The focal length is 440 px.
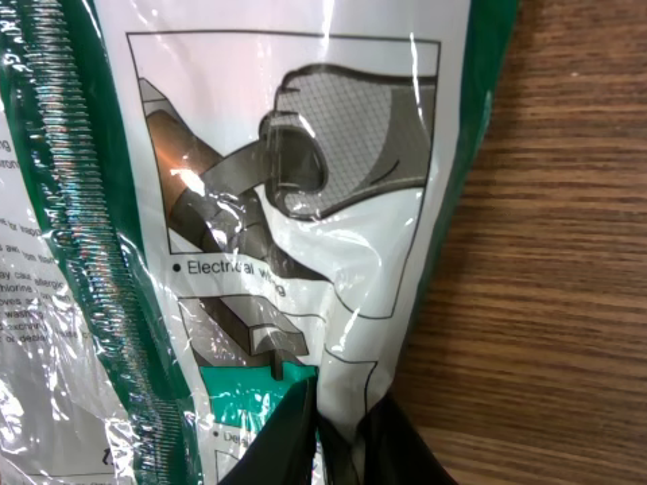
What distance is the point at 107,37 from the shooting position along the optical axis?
7.4 centimetres

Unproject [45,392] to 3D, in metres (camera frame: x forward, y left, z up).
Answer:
(0.119, 0.075, -0.040)

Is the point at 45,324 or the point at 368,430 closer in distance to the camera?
the point at 368,430

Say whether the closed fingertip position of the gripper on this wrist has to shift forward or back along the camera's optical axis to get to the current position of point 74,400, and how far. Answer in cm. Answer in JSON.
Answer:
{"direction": "forward", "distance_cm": 2.3}

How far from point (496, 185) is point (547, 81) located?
0.054 ft

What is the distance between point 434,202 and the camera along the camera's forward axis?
0.070 m

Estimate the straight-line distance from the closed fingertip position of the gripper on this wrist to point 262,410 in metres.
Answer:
0.017

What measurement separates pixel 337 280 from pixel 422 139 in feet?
0.091

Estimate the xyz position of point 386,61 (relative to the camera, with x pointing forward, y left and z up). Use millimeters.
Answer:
(63, -9, 26)

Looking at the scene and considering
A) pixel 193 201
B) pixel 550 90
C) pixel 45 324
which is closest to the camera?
pixel 550 90

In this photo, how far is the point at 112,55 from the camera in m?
0.075

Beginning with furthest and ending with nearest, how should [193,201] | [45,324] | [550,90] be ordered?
[45,324] → [193,201] → [550,90]

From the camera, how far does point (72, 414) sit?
0.120m

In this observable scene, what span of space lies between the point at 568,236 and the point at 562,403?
0.034 metres

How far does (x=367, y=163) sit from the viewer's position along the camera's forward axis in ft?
0.225

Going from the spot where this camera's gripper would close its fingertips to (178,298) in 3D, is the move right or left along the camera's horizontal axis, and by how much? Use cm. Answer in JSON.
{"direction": "left", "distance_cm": 3.3}

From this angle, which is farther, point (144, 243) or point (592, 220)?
point (144, 243)

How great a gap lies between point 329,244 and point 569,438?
0.060 m

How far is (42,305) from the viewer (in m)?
0.106

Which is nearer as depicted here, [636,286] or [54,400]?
[636,286]

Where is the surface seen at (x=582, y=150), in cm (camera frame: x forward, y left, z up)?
(6.2, -3.8, 1.4)

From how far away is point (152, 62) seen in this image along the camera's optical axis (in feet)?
0.243

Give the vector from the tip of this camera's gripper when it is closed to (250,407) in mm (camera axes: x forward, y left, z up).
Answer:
(2, 19, -2)

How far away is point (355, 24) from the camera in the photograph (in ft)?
0.202

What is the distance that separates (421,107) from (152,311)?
2.71 inches

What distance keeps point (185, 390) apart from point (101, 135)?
58 millimetres

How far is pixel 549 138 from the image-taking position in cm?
6.3
